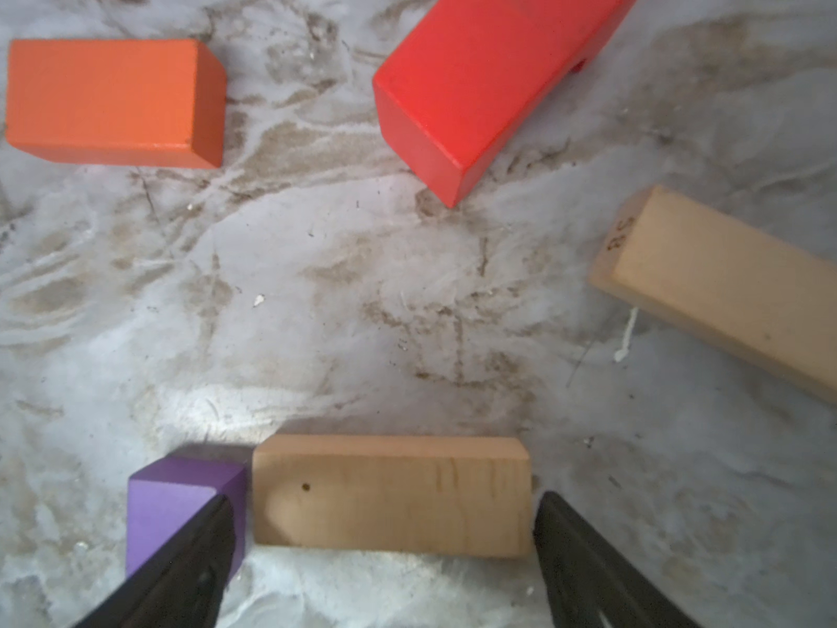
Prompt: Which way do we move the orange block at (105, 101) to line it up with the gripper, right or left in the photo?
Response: Right.

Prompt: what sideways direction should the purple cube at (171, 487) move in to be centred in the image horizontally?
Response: Right.

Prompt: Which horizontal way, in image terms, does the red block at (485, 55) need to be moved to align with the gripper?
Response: Left.

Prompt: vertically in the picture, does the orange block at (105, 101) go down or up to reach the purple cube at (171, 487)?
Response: Down.

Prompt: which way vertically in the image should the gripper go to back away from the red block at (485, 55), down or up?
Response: Down.

